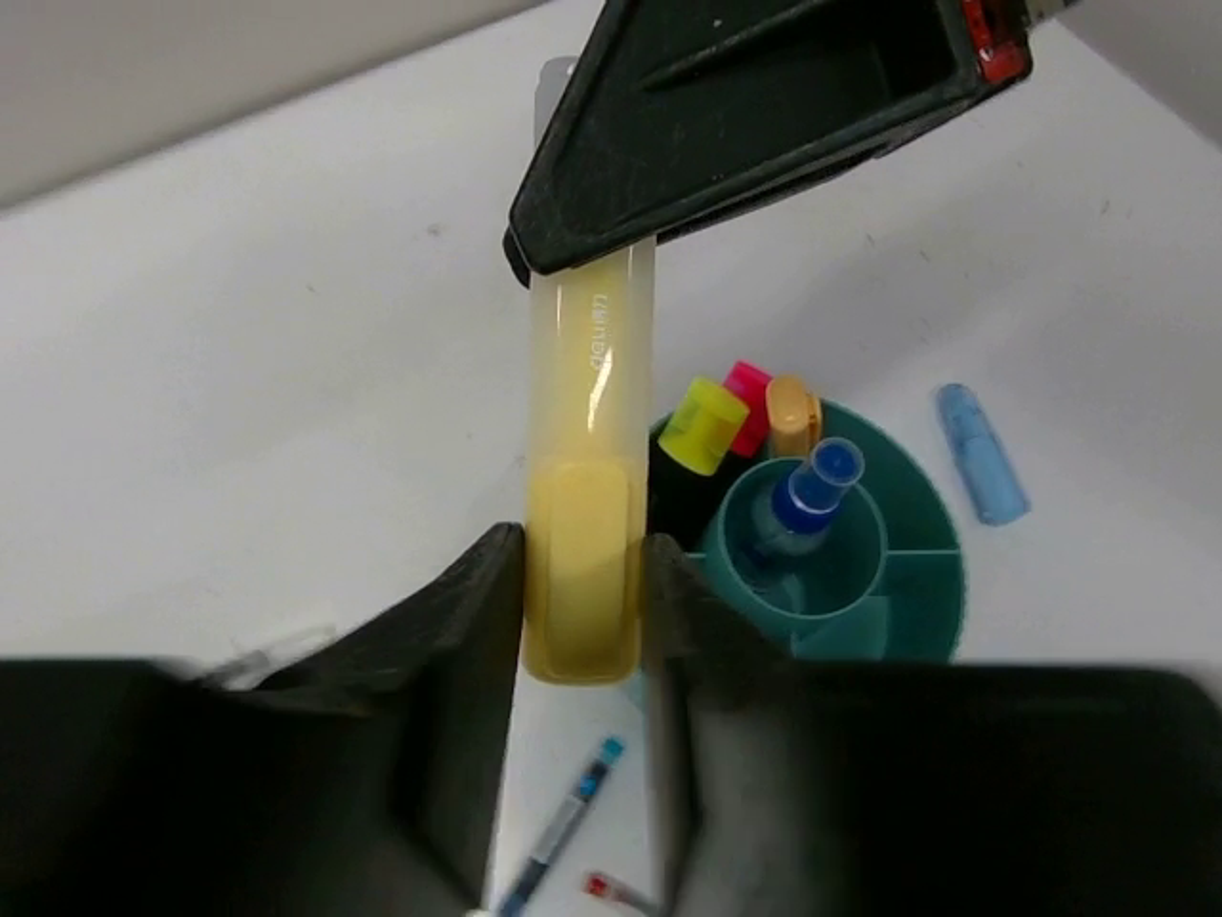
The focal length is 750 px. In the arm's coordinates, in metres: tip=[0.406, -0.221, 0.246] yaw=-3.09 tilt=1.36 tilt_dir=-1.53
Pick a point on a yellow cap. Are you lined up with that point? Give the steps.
Yellow cap: pixel (701, 428)
Spot straight below the gripper: (580, 549)
Offset right in the image ≈ 0.049 m
Offset up in the image ≈ 0.098 m
Image right, in the arm's axes = (cos(yaw), sin(yaw)) = (cos(-3.09), sin(-3.09)) = (-0.999, -0.052)
Image up, in the arm's axes = (-sin(yaw), cos(yaw)) = (0.052, -0.999)
Move = offset right · image right + offset up · image up = 0.049 · (-0.999, -0.052) + 0.098 · (0.052, -0.999) = (-0.044, -0.100) m
Target = tip + move = (0.406, -0.221) + (-0.044, -0.100) = (0.362, -0.321) m
Length of the move = √((-0.044)² + (-0.100)²) = 0.109 m
Lined up (within 0.02 m)? 0.109 ≥ 0.02, so no
